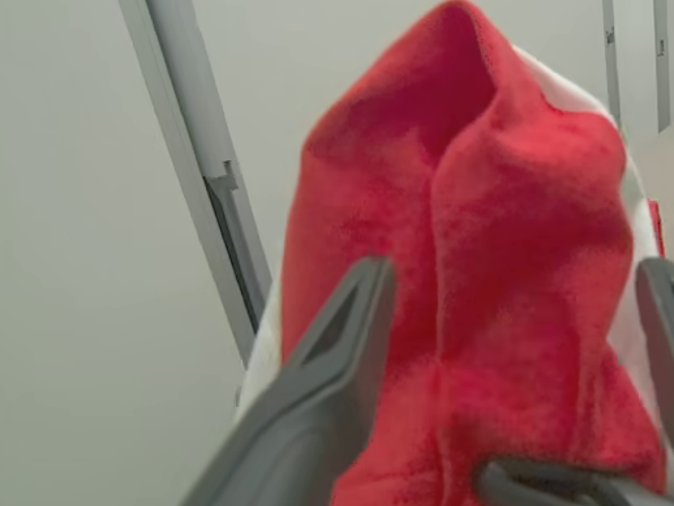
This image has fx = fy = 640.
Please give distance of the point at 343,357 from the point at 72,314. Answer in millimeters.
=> ~669 mm
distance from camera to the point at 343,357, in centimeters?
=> ~9 cm
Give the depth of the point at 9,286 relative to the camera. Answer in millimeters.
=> ~668 mm
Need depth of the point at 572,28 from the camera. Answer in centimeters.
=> ~126 cm
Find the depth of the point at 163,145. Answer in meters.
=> ~0.74 m
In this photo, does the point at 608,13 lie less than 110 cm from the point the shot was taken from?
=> no
